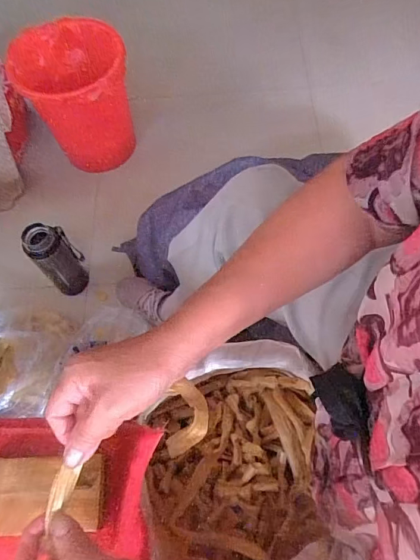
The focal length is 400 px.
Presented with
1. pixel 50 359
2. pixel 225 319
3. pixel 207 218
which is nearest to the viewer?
pixel 225 319

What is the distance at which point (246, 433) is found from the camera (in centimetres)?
59.4

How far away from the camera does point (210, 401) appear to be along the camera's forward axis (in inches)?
24.92

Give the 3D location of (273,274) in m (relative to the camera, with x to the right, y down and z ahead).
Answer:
(0.051, -0.004, 0.325)

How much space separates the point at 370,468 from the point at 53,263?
0.687 m

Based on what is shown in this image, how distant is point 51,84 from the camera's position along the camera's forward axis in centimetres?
90.3

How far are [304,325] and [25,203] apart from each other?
0.832 m

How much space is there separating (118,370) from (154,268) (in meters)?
0.530

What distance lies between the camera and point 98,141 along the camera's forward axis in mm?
966

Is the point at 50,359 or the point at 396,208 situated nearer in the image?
the point at 396,208

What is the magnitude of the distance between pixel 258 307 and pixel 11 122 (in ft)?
2.717

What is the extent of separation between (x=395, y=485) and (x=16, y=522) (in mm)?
303

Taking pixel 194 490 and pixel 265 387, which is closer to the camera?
pixel 194 490

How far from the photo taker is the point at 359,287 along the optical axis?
1.470 ft

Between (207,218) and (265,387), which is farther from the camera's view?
(265,387)

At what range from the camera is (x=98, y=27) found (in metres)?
0.888

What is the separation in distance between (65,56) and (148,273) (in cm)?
52.3

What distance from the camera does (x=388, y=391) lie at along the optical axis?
271mm

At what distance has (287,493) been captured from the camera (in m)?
0.547

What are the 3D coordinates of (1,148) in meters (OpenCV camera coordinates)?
(-0.468, -0.295, 0.909)

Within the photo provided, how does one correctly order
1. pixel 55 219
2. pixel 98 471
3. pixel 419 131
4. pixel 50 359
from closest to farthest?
pixel 419 131 < pixel 98 471 < pixel 50 359 < pixel 55 219

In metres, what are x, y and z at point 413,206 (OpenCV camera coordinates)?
(0.139, -0.050, 0.277)

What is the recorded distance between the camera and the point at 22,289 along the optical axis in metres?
0.919
